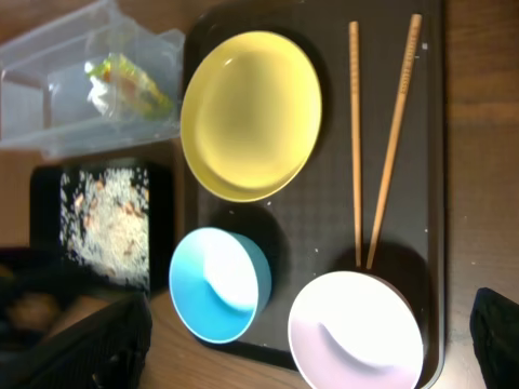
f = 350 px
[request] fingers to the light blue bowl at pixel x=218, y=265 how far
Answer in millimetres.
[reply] 332 millimetres
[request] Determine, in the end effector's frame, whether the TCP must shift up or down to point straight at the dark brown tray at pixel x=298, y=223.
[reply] Down
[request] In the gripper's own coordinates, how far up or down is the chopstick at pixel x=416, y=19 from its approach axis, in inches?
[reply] 3.3 inches up
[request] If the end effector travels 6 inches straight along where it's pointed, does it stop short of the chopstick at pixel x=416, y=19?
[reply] Yes
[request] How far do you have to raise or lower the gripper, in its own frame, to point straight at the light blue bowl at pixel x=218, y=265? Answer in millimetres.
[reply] 175 millimetres down
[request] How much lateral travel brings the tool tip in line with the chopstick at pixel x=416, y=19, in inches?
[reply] 4.0 inches right
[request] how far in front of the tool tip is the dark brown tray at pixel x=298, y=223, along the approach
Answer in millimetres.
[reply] 253 millimetres
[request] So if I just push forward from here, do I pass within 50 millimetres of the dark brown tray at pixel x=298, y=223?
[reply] No
